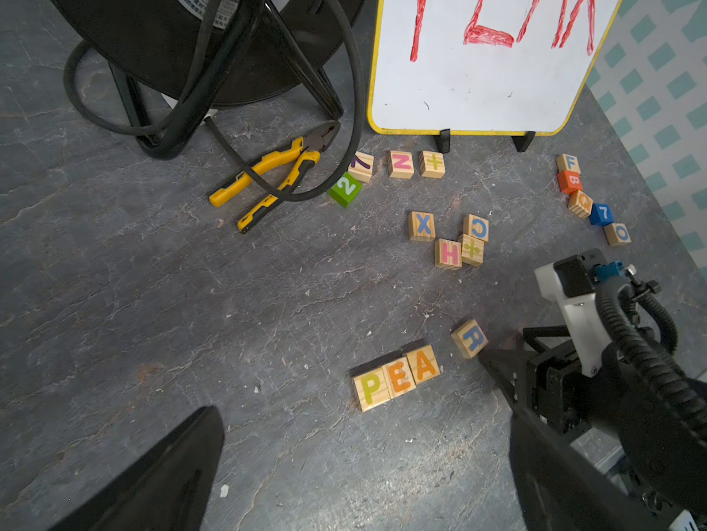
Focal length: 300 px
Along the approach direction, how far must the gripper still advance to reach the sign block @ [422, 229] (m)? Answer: 0.269 m
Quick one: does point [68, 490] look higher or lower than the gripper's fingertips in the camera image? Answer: lower
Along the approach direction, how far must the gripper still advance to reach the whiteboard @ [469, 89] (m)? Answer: 0.368 m
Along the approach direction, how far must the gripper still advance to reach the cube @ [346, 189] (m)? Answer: 0.275 m
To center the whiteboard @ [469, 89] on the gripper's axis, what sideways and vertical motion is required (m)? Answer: 0.137 m right, then 0.097 m up
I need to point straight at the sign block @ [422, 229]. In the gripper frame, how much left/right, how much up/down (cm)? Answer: 7.1 cm right, then 4.4 cm down
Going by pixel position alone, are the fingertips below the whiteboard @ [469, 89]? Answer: yes
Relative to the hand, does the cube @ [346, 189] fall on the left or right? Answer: left
